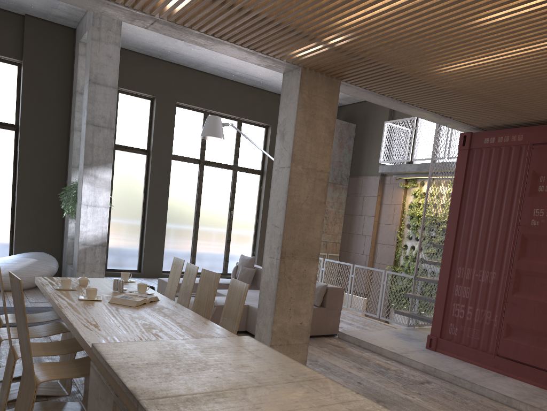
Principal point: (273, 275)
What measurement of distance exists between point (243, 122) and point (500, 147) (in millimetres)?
7753

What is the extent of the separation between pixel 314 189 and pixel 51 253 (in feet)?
23.4

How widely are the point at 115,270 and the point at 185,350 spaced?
359 inches

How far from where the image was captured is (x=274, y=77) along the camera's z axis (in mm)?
11272

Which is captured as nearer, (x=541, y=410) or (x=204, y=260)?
(x=541, y=410)

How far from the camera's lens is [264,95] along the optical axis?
12.4 metres

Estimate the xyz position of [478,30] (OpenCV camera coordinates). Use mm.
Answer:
(1530, -1830, 3498)

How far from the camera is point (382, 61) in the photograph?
4.30m

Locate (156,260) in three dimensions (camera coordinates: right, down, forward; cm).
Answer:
(-288, -38, 1155)

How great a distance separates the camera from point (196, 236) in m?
12.2

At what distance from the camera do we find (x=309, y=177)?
496cm

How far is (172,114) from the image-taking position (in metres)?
11.2

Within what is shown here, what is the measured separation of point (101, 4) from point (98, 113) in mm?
5099

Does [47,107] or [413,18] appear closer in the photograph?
[413,18]

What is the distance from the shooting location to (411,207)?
11.4m

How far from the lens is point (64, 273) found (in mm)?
9699

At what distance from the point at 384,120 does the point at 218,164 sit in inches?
172

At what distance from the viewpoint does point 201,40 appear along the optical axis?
4285mm

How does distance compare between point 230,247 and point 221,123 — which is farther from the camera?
point 230,247

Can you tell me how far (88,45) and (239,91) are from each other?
4409 millimetres

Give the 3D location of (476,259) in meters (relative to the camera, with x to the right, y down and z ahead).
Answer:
(2.74, -0.22, 6.30)

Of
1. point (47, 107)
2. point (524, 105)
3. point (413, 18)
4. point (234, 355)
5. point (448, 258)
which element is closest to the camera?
point (234, 355)

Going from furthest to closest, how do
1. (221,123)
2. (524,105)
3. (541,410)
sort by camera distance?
(221,123) > (524,105) > (541,410)
